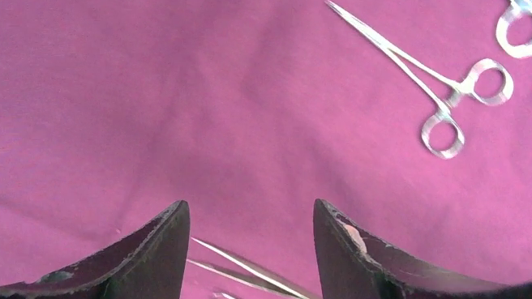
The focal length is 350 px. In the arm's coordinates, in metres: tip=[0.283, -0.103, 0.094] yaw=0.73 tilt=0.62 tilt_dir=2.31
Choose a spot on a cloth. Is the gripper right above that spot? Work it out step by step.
Cloth: at (121, 91)
Where the gripper would land: (252, 159)
Error right in the image ~ -0.080 m
Error up in the image ~ 0.046 m
Image right, in the arm's axes = (cos(yaw), sin(yaw)) = (cos(0.73), sin(0.73)) = (0.745, 0.667)
Image up, in the arm's axes = (-sin(yaw), cos(yaw)) = (-0.667, 0.745)
Move = error right * image right + error up * image up = -0.080 * (0.745, 0.667) + 0.046 * (-0.667, 0.745) = (-0.090, -0.019) m
Goal = tip + move = (0.283, -0.103) + (-0.090, -0.019) = (0.193, -0.122) m
Length of the move = sqrt((-0.090)**2 + (-0.019)**2) = 0.092 m
Lined up (within 0.02 m)? 0.092 >= 0.02, so no
